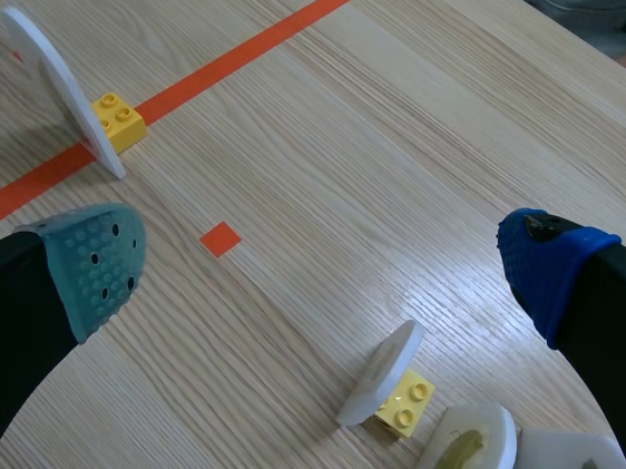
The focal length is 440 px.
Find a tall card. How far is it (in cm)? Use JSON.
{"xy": [61, 87], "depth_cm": 23.0}
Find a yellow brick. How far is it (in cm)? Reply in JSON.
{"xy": [402, 403], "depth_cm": 24.2}
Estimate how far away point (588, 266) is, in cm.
8.3
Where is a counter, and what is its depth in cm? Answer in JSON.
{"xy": [367, 148], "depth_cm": 34.0}
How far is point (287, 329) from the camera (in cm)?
27.1
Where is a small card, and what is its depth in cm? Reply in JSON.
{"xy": [380, 386], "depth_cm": 18.6}
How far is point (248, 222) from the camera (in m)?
0.298
